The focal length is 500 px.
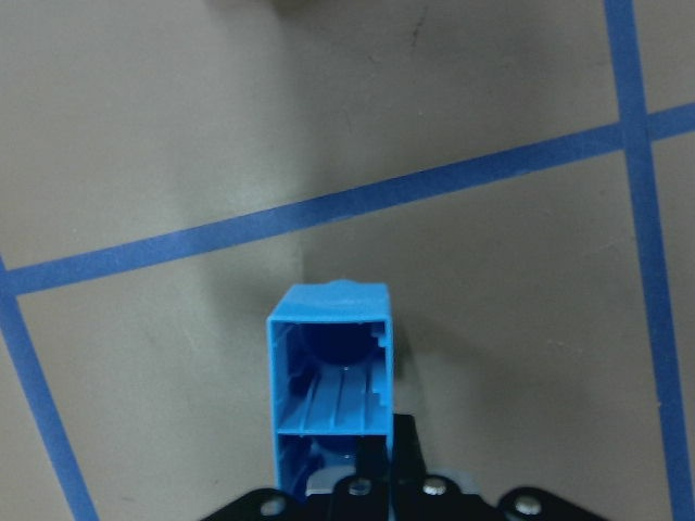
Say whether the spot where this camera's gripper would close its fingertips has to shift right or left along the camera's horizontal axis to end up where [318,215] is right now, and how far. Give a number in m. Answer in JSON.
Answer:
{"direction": "left", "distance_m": 0.025}

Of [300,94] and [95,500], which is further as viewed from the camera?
[95,500]

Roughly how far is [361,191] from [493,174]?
0.05 m

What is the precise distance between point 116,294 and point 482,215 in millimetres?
149

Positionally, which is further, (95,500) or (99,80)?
(95,500)

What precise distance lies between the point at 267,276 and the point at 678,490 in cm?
19.5

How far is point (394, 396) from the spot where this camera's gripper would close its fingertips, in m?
0.05

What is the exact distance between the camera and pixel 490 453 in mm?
215

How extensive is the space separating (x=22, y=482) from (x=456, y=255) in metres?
0.21

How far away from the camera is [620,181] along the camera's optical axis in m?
0.19

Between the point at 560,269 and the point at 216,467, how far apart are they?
16.5cm

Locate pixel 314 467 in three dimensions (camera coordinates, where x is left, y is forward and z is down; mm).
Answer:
(12, 166, 68)

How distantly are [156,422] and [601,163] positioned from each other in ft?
0.68

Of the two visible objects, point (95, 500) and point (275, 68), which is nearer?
point (275, 68)

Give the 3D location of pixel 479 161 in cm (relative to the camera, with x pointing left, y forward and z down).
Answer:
(-4.9, 19.3, -3.9)

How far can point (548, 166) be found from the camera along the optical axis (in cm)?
19.2

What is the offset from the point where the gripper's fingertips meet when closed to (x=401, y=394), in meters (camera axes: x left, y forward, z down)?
(-0.009, 0.048, -0.003)

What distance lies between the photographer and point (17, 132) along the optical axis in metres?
0.20

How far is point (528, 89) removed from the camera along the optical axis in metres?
0.19

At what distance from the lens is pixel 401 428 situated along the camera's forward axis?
0.15 metres

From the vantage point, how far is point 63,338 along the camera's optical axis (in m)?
0.20

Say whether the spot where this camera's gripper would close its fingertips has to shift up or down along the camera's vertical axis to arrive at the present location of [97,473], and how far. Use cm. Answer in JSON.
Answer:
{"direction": "down", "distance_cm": 3.3}

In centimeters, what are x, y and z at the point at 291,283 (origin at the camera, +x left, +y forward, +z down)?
(2.4, 20.2, 0.9)

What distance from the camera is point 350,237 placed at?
0.652 feet

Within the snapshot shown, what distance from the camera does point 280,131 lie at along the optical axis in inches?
7.66
